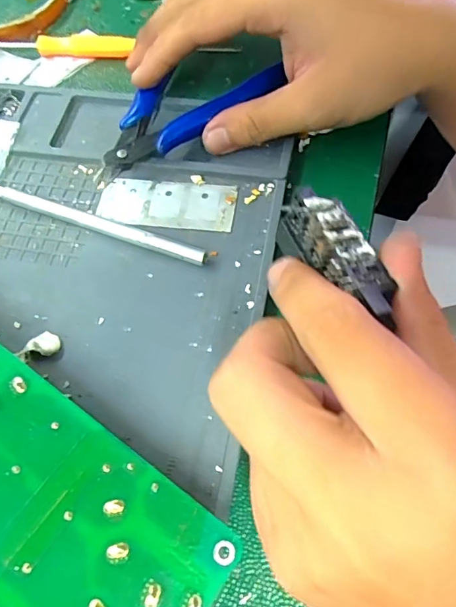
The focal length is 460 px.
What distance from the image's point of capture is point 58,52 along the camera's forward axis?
287 millimetres

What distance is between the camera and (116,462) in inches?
5.80

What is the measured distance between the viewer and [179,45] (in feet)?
0.713

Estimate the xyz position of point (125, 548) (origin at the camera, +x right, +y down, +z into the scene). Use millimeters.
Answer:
(-30, 72, 138)

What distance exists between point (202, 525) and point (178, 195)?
0.505 ft

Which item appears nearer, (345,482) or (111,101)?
(345,482)

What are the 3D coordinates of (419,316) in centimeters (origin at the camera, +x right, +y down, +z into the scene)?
(5.5, 0.4, 13.3)

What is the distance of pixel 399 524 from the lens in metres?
0.096

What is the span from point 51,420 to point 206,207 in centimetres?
12.4

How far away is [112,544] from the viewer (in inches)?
5.40

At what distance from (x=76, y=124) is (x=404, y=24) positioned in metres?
0.176

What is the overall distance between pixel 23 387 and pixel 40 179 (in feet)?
0.437

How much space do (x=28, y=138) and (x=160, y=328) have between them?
0.140 meters

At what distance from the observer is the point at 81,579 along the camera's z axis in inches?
5.25

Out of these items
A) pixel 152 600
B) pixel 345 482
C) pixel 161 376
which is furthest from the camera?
pixel 161 376

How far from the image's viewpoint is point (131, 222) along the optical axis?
8.98 inches

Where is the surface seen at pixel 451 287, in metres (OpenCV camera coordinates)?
(0.444, -0.032, 0.920)

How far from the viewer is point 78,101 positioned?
26.7 centimetres

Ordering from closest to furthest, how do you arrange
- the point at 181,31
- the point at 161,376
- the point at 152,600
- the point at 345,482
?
the point at 345,482, the point at 152,600, the point at 161,376, the point at 181,31

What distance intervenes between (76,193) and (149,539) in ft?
0.564

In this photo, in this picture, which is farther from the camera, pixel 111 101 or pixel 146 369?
pixel 111 101

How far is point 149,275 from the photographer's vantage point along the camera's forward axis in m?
0.214

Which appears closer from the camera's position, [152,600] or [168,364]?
[152,600]
